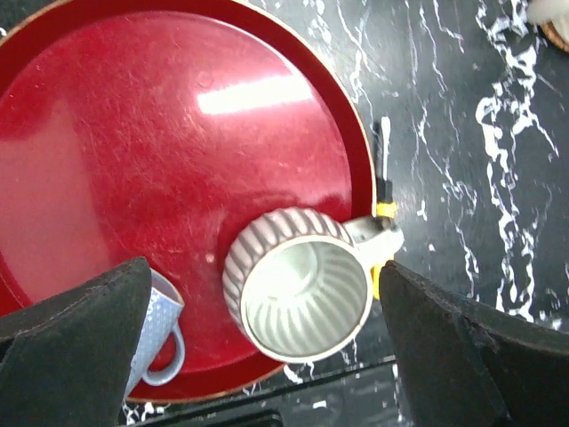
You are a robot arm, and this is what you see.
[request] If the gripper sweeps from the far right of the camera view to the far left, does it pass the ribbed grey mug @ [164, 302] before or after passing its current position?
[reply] after
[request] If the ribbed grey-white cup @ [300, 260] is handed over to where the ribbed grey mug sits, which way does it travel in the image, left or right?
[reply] left
